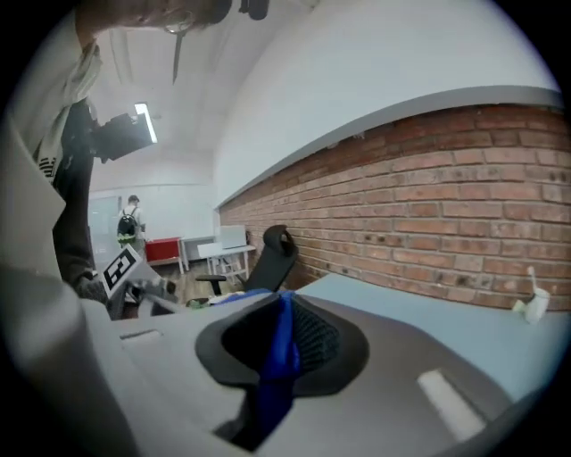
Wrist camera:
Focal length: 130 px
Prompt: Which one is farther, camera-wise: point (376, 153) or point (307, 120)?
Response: point (307, 120)

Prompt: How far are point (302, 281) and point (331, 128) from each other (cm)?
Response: ~91.2 centimetres

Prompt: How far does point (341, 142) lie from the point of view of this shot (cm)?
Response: ~58.4 centimetres

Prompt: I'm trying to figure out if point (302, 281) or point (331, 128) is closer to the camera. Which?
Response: point (331, 128)

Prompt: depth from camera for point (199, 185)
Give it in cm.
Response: ~312.4 centimetres

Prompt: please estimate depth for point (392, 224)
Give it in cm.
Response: ~45.5 centimetres

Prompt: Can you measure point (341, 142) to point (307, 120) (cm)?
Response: ~19.9 centimetres

